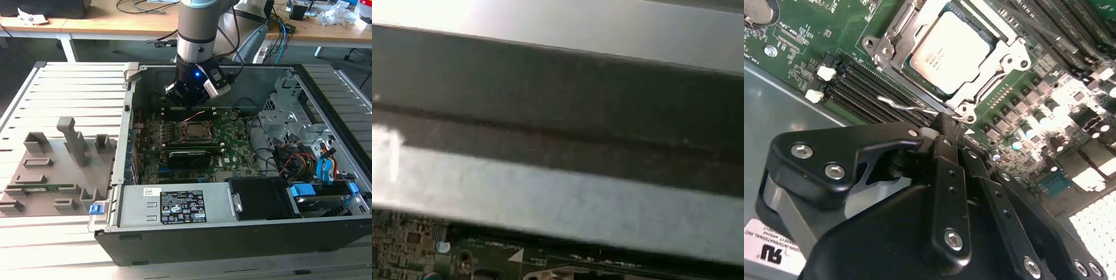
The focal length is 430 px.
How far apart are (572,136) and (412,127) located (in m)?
0.017

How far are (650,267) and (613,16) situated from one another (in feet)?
0.408

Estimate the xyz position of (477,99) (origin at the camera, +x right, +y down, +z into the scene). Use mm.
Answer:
(-8, -4, 44)

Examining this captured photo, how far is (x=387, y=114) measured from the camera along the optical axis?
4.5cm

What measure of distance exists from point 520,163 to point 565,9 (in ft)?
0.622

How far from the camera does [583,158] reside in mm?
44

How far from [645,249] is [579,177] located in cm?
1.0

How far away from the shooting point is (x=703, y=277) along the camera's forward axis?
192mm

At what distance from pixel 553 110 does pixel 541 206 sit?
10mm

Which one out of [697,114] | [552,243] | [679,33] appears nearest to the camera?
[697,114]

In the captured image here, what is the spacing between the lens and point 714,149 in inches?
1.66

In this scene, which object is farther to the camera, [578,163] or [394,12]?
[394,12]

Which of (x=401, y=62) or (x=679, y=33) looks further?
(x=679, y=33)

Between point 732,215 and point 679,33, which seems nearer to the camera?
point 732,215

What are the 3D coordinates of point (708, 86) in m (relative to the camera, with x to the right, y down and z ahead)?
(0.015, -0.005, 0.041)

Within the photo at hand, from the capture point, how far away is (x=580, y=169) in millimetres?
44

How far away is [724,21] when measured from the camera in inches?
8.50

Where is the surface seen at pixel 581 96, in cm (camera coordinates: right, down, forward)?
(0.2, -0.4, 4.3)

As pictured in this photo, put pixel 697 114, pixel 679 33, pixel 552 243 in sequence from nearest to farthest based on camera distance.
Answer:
pixel 697 114, pixel 552 243, pixel 679 33

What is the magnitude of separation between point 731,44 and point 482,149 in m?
0.203

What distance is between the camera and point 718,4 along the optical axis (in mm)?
217

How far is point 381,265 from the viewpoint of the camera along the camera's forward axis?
0.658 feet

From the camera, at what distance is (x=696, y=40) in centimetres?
21.6
